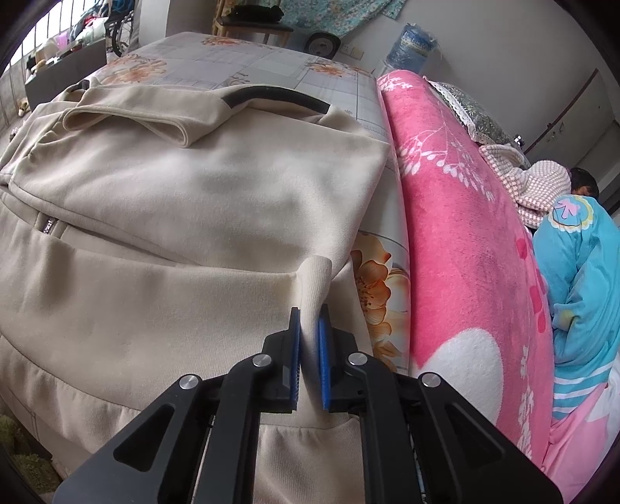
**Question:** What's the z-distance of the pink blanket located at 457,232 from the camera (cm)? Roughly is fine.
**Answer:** 20 centimeters

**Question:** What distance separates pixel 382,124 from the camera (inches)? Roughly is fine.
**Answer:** 12 inches

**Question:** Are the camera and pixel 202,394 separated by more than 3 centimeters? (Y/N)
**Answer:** Y

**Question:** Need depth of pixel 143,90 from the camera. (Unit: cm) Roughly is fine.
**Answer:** 15 centimeters

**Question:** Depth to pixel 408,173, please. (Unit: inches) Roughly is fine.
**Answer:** 11 inches

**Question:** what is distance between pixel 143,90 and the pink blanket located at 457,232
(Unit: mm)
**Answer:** 347 millimeters

